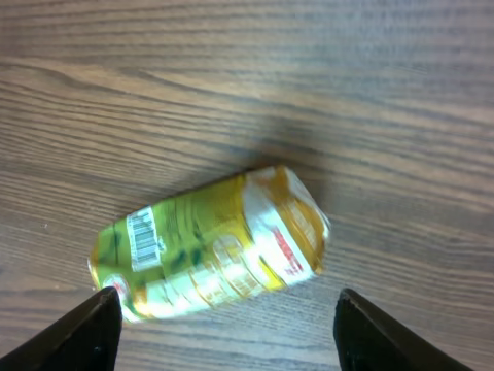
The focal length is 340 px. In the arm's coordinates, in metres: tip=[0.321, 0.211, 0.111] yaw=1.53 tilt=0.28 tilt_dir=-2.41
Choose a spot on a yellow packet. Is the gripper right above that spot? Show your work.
Yellow packet: pixel (223, 243)
Going straight down, the gripper lands at: (254, 226)
Gap right in the image ≈ -0.015 m
Gap up in the image ≈ -0.011 m
Image right, in the arm's axes = (cos(yaw), sin(yaw)) = (cos(1.53), sin(1.53)) = (0.041, 0.999)
Image up, in the arm's axes = (-sin(yaw), cos(yaw)) = (-0.999, 0.041)
Move = gap right * image right + gap up * image up = -0.015 * (0.041, 0.999) + (-0.011) * (-0.999, 0.041) = (0.010, -0.015) m
New position = tip + move = (0.321, 0.211) + (0.010, -0.015) = (0.331, 0.196) m
Length of the move = sqrt(0.010^2 + (-0.015)^2) = 0.018 m
Lined up (within 0.02 m)? 0.018 < 0.02, so yes
